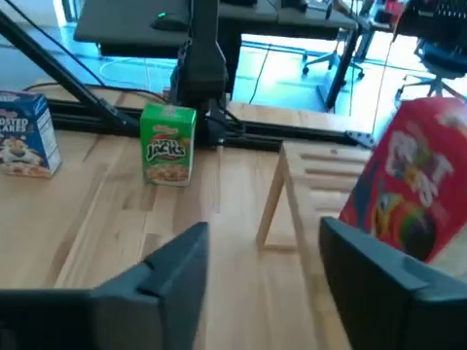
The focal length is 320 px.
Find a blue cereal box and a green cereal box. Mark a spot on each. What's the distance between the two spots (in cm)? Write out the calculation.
Blue cereal box: pixel (13, 112), depth ≈ 41.0 cm
Green cereal box: pixel (166, 121), depth ≈ 43.5 cm
Offset in the image plane ≈ 19.8 cm
Depth offset = 43.5 − 41.0 = 2.5 cm
Straight-line distance = √(offset in the image plane² + depth offset²) = √(19.8² + 2.5²) = 20.0 cm
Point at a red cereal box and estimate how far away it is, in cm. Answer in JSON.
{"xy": [446, 197], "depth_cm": 15.2}
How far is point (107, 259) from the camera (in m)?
0.395
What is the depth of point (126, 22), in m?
0.851
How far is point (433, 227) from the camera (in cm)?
15.9
